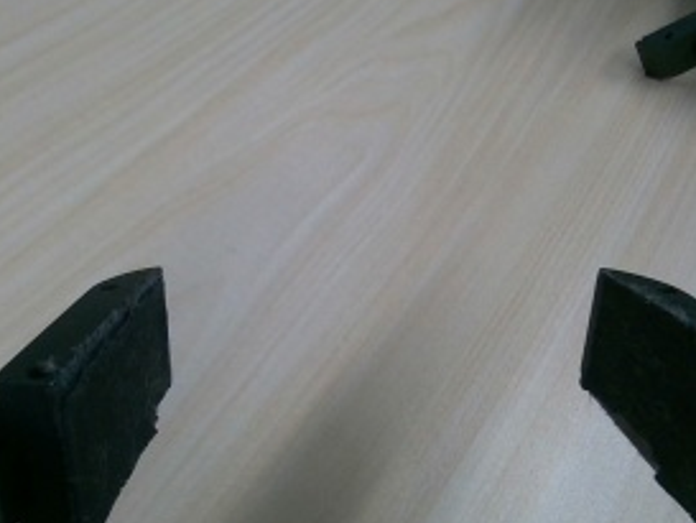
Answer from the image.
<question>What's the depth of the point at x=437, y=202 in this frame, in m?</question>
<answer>The depth is 0.199 m.</answer>
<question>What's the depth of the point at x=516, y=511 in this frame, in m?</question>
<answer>The depth is 0.152 m.</answer>
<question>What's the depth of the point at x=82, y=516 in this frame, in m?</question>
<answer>The depth is 0.065 m.</answer>
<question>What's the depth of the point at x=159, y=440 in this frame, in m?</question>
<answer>The depth is 0.148 m.</answer>
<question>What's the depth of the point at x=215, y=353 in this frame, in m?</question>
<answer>The depth is 0.162 m.</answer>
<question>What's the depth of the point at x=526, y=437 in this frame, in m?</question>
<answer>The depth is 0.163 m.</answer>
